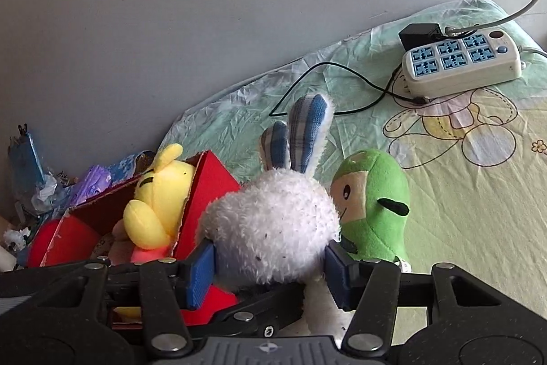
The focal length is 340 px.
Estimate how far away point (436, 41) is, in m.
0.443
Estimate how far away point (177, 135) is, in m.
0.753
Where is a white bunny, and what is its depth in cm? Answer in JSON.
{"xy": [270, 231], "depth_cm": 12.8}
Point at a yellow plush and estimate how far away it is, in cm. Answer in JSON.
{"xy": [151, 217], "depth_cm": 27.3}
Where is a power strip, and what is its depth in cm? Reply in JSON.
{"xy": [483, 59], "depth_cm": 35.7}
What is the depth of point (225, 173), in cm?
36.1
